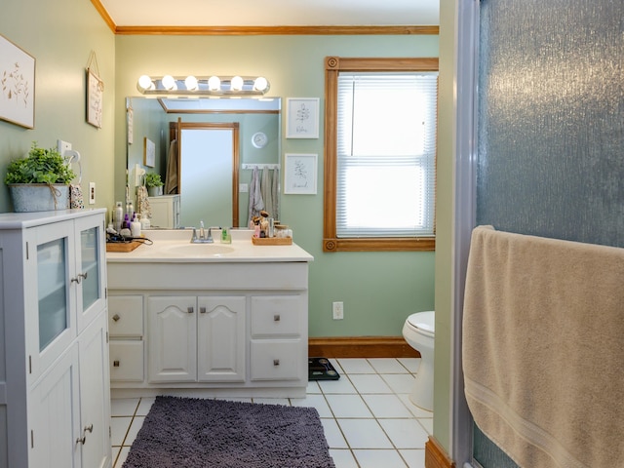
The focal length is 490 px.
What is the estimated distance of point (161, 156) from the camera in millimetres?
3221

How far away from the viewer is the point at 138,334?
102 inches

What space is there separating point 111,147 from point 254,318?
4.97 ft

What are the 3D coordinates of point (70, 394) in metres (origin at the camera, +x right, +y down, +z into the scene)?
(-0.71, 0.47, 1.45)

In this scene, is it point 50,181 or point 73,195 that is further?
point 73,195

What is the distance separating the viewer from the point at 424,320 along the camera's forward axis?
263 centimetres

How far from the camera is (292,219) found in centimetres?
336

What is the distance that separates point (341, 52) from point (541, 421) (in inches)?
109

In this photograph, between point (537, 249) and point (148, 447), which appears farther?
point (148, 447)

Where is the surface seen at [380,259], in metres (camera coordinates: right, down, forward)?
(0.48, 0.18, 3.42)

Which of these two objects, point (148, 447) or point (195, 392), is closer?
point (148, 447)

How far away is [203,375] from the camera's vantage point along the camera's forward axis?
262cm

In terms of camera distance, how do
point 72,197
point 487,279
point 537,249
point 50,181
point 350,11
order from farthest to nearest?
point 350,11 > point 72,197 > point 50,181 > point 487,279 > point 537,249

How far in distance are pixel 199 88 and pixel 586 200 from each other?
2.68 metres

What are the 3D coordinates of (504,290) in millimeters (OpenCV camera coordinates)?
(463, 135, 1184)

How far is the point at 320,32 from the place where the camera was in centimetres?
326

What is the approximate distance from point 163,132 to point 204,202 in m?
0.53

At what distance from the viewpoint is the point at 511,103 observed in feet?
4.47

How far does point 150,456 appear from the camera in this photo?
2.03 m

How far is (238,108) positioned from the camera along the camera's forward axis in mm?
3240

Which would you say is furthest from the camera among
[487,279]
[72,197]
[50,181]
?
[72,197]

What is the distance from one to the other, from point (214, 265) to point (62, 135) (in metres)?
0.95

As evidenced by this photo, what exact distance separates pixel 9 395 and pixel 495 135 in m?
1.43
